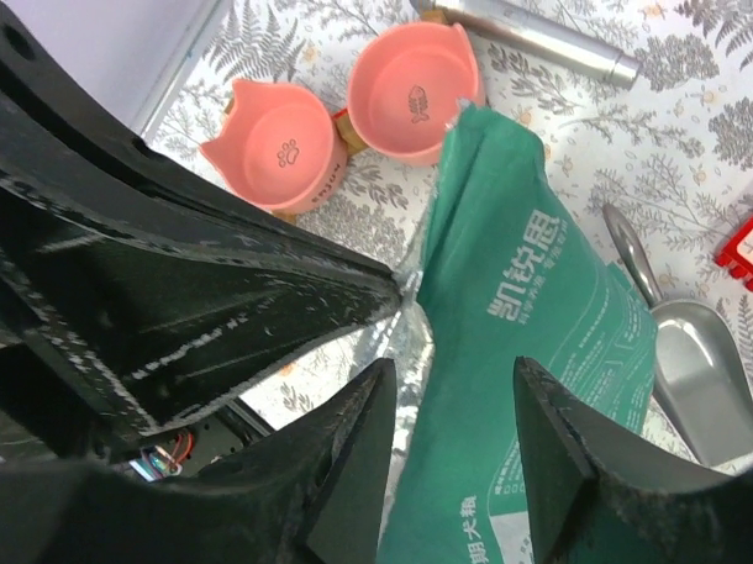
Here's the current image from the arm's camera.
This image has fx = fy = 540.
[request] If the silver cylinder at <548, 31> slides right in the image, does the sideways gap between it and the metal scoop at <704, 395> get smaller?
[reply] yes
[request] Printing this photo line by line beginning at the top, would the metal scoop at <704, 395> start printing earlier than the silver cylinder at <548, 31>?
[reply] no
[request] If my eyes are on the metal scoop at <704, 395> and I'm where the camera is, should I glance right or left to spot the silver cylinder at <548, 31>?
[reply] left
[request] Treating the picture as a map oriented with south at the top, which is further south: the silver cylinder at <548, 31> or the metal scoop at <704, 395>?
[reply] the silver cylinder
